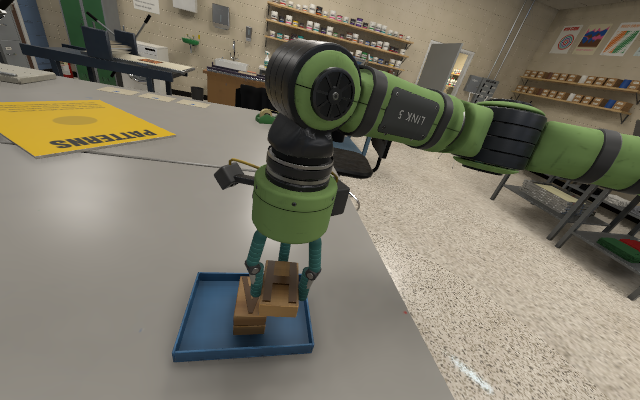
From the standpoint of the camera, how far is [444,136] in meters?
0.285

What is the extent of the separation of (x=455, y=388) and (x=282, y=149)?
1.605 m

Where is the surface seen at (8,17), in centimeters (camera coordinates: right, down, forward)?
(-388.6, -227.6, 308.5)

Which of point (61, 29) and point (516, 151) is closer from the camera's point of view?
point (516, 151)

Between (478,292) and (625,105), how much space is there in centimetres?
517.5

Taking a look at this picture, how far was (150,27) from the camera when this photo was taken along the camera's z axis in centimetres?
452.5

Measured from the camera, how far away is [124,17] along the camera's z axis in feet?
14.421

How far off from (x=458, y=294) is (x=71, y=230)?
2.114 m

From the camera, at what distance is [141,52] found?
166.23 inches

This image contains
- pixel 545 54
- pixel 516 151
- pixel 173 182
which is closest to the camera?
pixel 516 151

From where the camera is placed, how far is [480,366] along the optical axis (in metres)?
1.374

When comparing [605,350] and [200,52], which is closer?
[605,350]

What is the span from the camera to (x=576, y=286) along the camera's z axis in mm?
2219

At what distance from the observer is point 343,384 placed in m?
0.331

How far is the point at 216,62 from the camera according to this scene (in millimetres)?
4456

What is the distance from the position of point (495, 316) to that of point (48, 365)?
7.156 feet

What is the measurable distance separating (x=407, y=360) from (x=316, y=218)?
304mm

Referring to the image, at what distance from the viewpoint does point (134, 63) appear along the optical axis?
8.164ft

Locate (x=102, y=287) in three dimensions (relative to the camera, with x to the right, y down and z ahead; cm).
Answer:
(-33.1, 13.3, 37.7)

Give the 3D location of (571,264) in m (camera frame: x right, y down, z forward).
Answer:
(2.577, 0.661, 2.533)

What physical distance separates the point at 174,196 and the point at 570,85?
7631mm

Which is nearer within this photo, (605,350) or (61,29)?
(605,350)

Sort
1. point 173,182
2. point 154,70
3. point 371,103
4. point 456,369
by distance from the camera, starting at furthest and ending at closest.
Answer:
point 154,70, point 456,369, point 173,182, point 371,103
